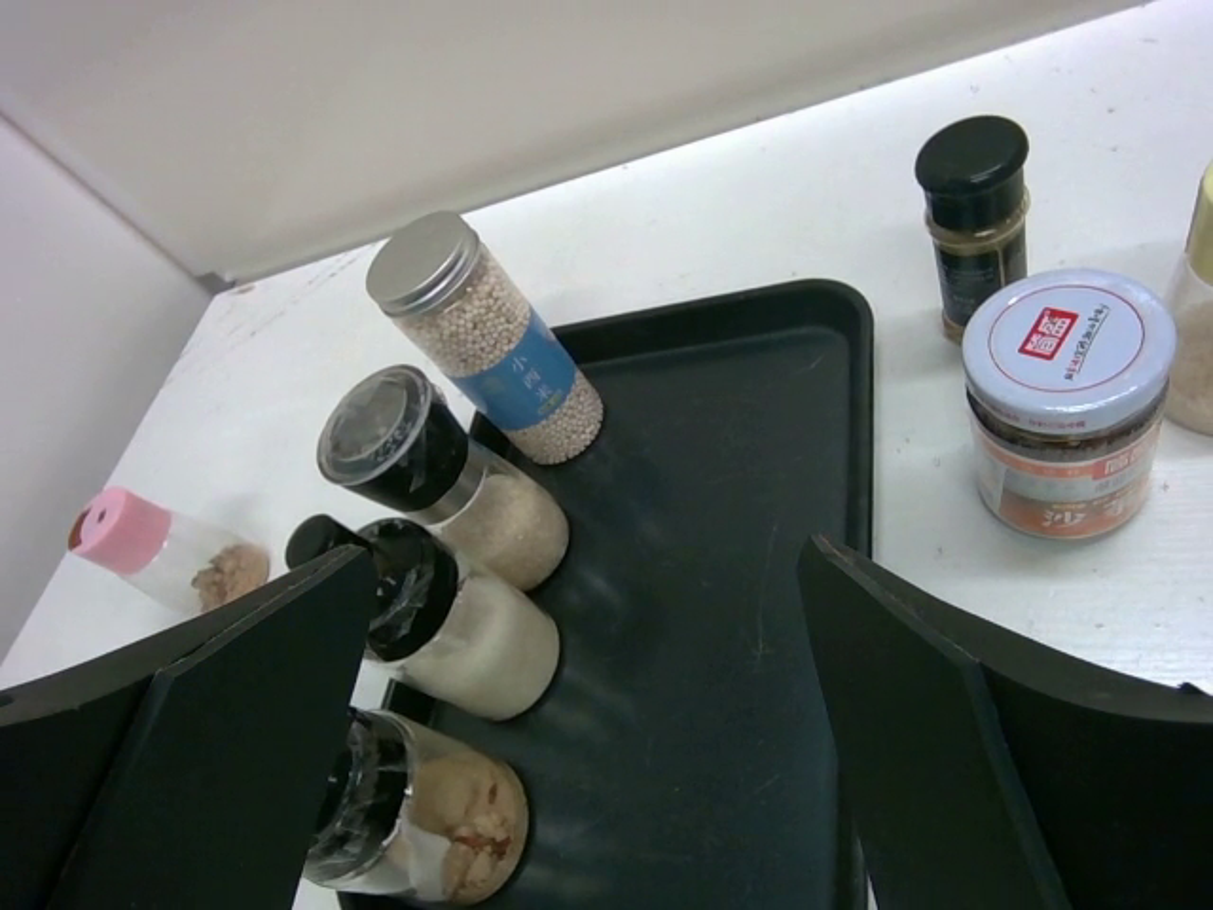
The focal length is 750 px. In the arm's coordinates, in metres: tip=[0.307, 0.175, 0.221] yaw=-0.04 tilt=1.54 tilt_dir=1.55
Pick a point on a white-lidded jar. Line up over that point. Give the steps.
White-lidded jar: pixel (1071, 345)
Going straight down, the gripper lands at: (831, 792)
Error right in the picture: about 0.123 m
Error up in the picture: about 0.102 m
Picture right, in the arm's axes = (cos(yaw), sin(yaw)) = (cos(-0.04), sin(-0.04)) = (0.999, -0.040)
Picture up, in the arm's axes = (-sin(yaw), cos(yaw)) = (0.040, 0.999)
Move = error right * picture right + error up * picture up = 0.123 * (0.999, -0.040) + 0.102 * (0.040, 0.999) = (0.127, 0.097) m
Goal = tip + move = (0.307, 0.175) + (0.127, 0.097) = (0.434, 0.272) m
Distance to move = sqrt(0.127^2 + 0.097^2) = 0.160 m
Already lined up (within 0.02 m)? 0.160 >= 0.02, so no
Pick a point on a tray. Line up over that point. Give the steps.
Tray: pixel (671, 757)
Going straight down, the gripper lands at: (831, 792)
Error right in the picture: about -0.065 m
Error up in the picture: about 0.023 m
Picture right, in the arm's axes = (cos(yaw), sin(yaw)) = (cos(-0.04), sin(-0.04)) = (0.999, -0.040)
Picture up, in the arm's axes = (-sin(yaw), cos(yaw)) = (0.040, 0.999)
Move = error right * picture right + error up * picture up = -0.065 * (0.999, -0.040) + 0.023 * (0.040, 0.999) = (-0.064, 0.026) m
Goal = tip + move = (0.307, 0.175) + (-0.064, 0.026) = (0.243, 0.201) m
Distance to move = sqrt((-0.064)^2 + 0.026^2) = 0.069 m
Already lined up (within 0.02 m)? 0.069 >= 0.02, so no
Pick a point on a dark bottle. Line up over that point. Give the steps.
Dark bottle: pixel (971, 165)
Going straight down, the gripper lands at: (831, 792)
Error right in the picture: about 0.119 m
Error up in the picture: about 0.193 m
Picture right, in the arm's axes = (cos(yaw), sin(yaw)) = (cos(-0.04), sin(-0.04)) = (0.999, -0.040)
Picture up, in the arm's axes = (-sin(yaw), cos(yaw)) = (0.040, 0.999)
Move = error right * picture right + error up * picture up = 0.119 * (0.999, -0.040) + 0.193 * (0.040, 0.999) = (0.127, 0.188) m
Goal = tip + move = (0.307, 0.175) + (0.127, 0.188) = (0.434, 0.363) m
Distance to move = sqrt(0.127^2 + 0.188^2) = 0.227 m
Already lined up (within 0.02 m)? 0.227 >= 0.02, so no
